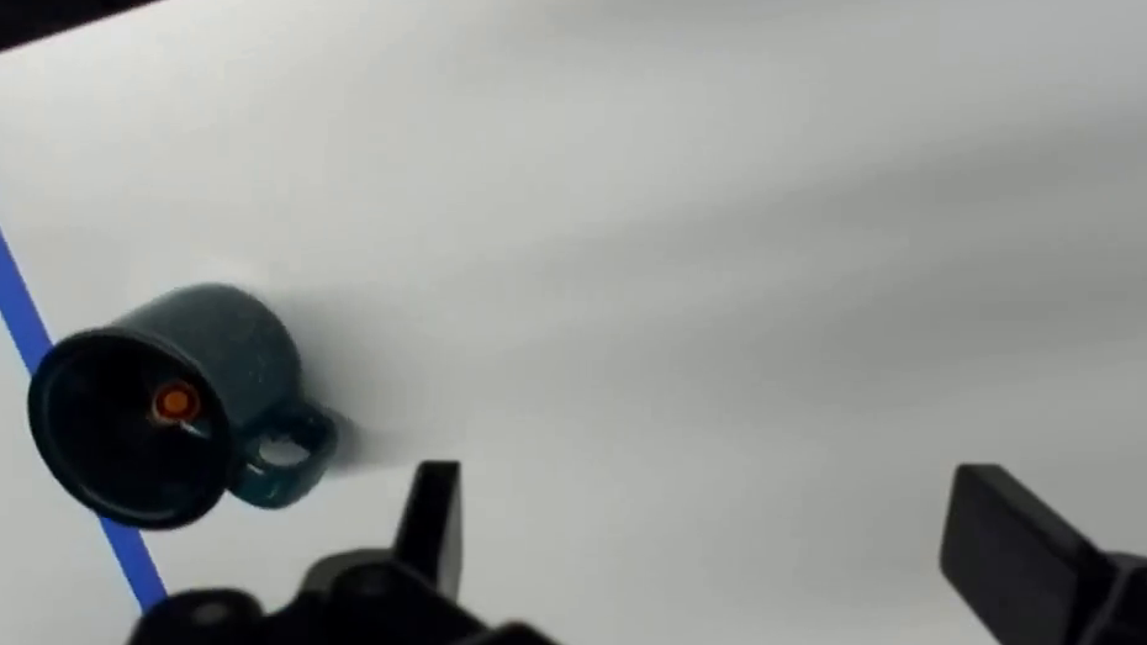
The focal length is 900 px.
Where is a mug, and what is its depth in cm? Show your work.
Pixel: (165, 400)
Edges: (132, 311), (216, 503)
Size in pixels = √((216 - 132)² + (503 - 311)²) = 210 px
Actual size ≈ 9.9 cm
Distance from the camera = focal length × actual size / size in pixels = 900 × 9.9 / 210 = 42.4 cm
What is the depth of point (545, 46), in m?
0.42
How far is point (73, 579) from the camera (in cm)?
59.4
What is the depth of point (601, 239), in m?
0.45
